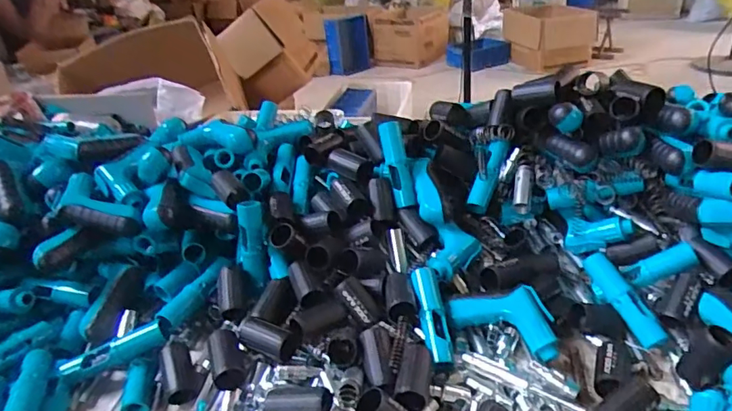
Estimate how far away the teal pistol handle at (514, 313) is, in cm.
61.7
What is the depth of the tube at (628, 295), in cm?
62.2
